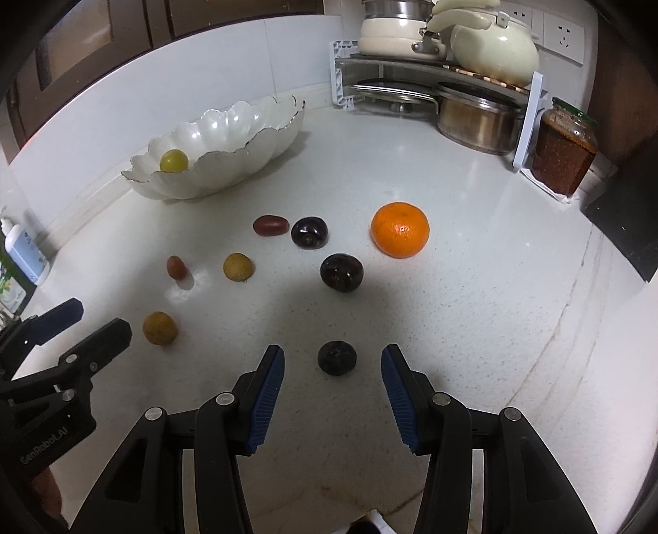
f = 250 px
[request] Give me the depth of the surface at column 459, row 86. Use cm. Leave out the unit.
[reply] 27.4
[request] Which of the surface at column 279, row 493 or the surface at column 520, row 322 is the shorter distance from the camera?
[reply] surface at column 279, row 493
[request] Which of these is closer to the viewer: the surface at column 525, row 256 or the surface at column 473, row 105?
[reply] surface at column 525, row 256
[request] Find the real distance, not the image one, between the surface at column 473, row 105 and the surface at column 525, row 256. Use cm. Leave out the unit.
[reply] 24.4
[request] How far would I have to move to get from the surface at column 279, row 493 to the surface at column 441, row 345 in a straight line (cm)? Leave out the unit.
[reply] 13.4
